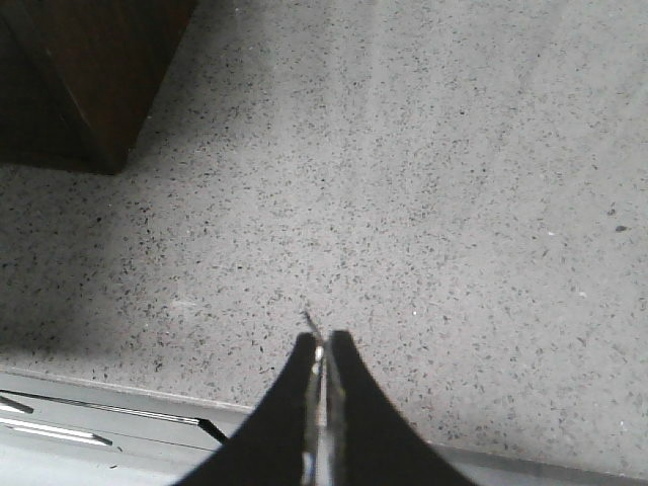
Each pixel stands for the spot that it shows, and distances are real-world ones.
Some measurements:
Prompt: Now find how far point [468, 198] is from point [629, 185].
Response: They're about 9.9 cm apart.

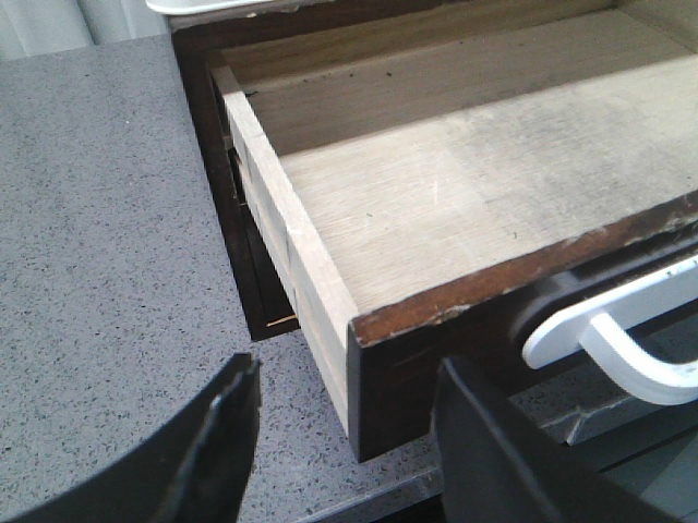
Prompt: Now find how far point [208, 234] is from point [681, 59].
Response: They're about 35.6 cm apart.

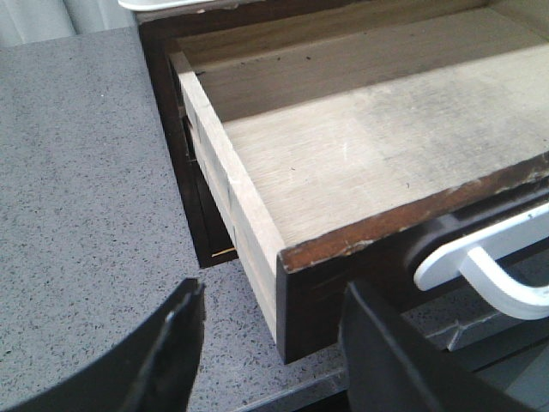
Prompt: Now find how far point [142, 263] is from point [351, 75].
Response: They're about 23.2 cm apart.

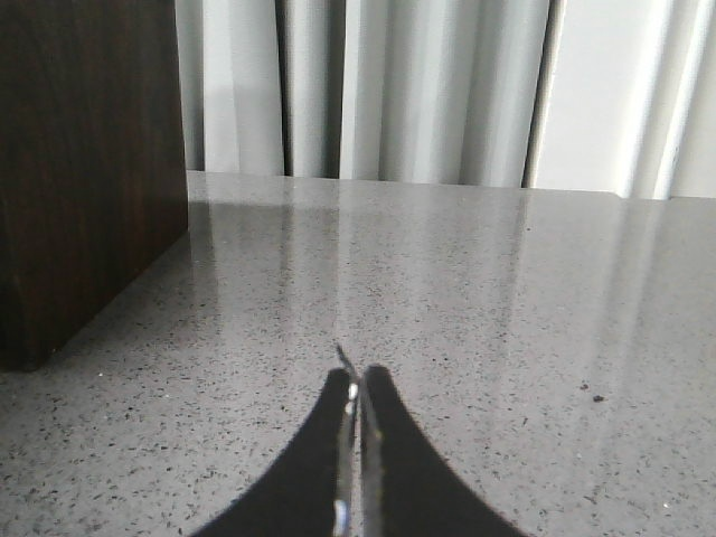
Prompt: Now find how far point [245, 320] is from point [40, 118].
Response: They're about 16.3 cm apart.

